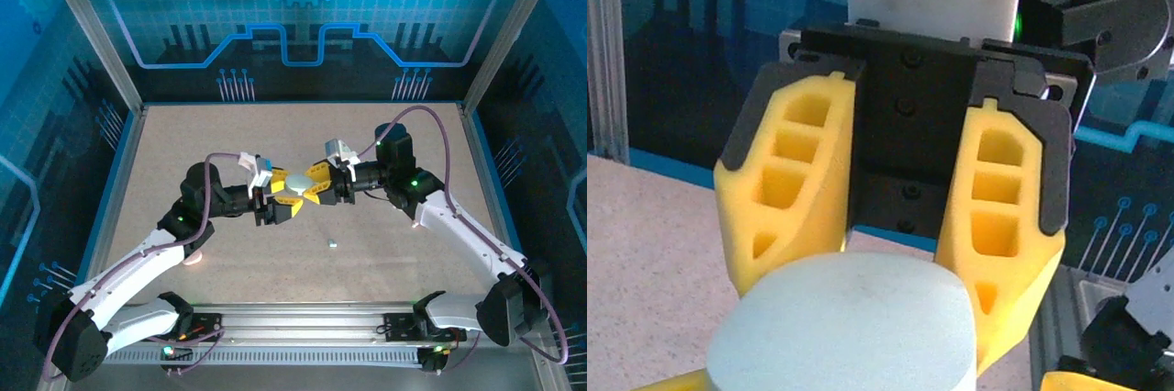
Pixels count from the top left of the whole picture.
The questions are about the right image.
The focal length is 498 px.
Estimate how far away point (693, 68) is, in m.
0.755
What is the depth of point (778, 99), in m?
0.122
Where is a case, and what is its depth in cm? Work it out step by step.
Pixel: (840, 362)
Endpoints: (707, 387), (975, 387)
Span in pixels = 975 - 707 = 268 px
Real span ≈ 3.4 cm
Distance from the camera = focal length * real span / span in pixels = 498 * 3.4 / 268 = 6.3 cm
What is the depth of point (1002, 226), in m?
0.106
